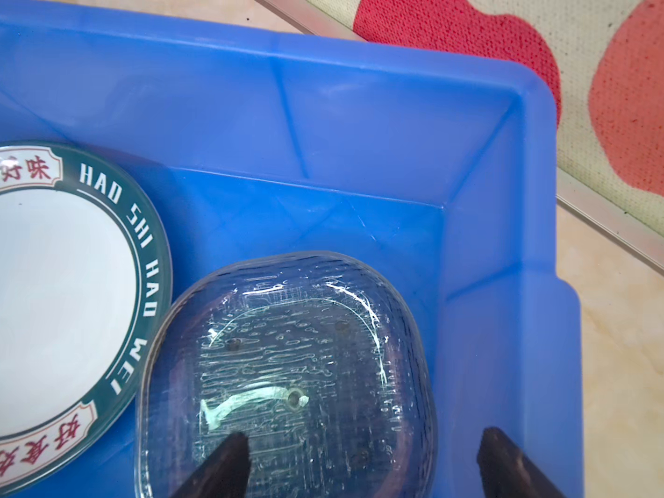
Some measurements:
Query: Left or right: which way must the jaws travel to line up with the blue plastic bin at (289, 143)?
Result: Should be left.
Query: For a straight-on approach to the lettered plate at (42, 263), what lateral and vertical repositioning does the gripper need first?
Result: Move 18.9 centimeters to the left and 0.6 centimeters up.
Query: How far is the blue plastic bin from me, looking through this camera?
Result: It's 17.0 centimeters away.
